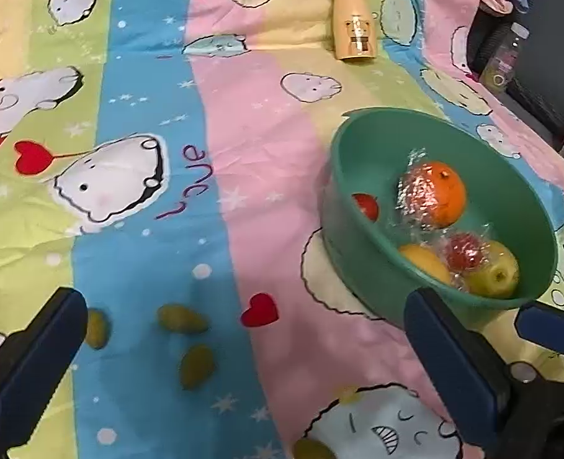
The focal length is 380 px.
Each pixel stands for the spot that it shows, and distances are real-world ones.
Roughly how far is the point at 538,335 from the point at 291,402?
5.89 inches

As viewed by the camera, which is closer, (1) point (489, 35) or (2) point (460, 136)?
(2) point (460, 136)

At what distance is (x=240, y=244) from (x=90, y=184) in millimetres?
139

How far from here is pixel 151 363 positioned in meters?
0.223

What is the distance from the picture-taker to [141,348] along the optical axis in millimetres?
229

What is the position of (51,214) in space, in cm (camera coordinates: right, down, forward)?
(-18.7, -0.8, 27.0)

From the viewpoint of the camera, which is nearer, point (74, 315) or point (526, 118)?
point (74, 315)

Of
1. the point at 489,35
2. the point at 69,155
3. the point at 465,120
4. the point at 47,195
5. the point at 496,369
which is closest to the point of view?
the point at 496,369

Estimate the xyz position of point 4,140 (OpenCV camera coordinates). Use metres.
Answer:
(-0.276, -0.081, 0.298)

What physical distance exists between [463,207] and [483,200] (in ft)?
0.130

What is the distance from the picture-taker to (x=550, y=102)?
0.621 m

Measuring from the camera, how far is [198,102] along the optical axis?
1.340 feet

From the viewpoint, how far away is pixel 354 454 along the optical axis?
0.202 meters

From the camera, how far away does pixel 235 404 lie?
0.710 ft

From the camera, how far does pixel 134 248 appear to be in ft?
0.877

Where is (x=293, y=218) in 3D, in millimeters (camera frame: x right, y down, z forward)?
(10, -9, 310)

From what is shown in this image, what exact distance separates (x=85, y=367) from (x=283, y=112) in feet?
1.084

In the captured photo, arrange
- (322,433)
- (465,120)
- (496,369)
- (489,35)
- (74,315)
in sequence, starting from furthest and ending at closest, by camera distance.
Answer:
(489,35)
(465,120)
(322,433)
(74,315)
(496,369)

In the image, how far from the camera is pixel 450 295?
20.1 centimetres

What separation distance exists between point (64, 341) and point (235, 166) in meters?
0.280

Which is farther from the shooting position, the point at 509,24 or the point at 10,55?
the point at 509,24

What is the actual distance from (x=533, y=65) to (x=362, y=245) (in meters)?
0.711

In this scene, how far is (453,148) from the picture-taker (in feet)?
1.123
